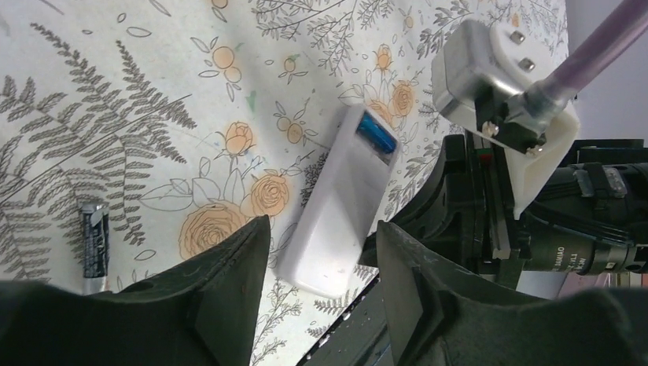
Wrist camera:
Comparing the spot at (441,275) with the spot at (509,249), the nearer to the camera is the spot at (441,275).
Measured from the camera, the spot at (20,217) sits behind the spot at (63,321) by 9.9 cm.
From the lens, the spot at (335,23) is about 23.1 cm away.
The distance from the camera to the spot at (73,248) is 14.8 cm.
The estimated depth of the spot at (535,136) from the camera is 12.1 cm.
